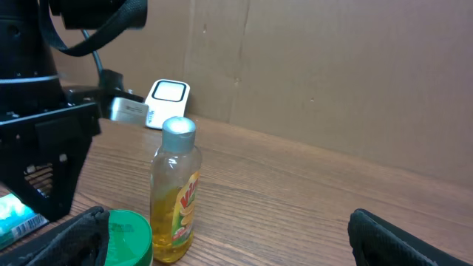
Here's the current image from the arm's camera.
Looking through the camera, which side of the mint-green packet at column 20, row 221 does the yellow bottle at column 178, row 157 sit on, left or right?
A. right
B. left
A. right
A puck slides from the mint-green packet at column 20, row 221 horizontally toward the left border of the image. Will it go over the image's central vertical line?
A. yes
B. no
B. no
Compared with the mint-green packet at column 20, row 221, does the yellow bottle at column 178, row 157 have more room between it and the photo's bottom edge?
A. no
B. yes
B. yes
